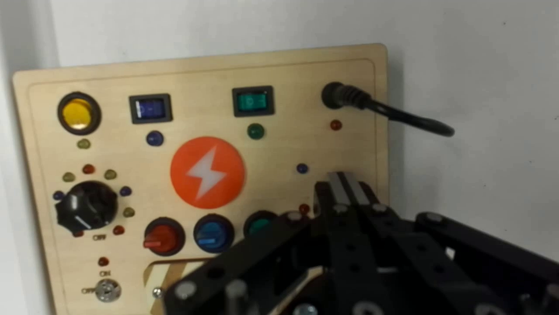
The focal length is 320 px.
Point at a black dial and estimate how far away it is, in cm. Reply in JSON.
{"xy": [87, 205], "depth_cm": 17.3}
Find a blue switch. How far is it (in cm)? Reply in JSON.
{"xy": [151, 108], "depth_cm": 17.5}
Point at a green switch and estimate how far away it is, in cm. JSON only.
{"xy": [253, 102], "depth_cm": 17.1}
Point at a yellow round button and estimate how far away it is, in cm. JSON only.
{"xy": [79, 113], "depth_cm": 17.7}
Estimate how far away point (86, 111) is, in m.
0.176
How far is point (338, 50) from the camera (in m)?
0.163
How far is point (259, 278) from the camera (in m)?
0.097
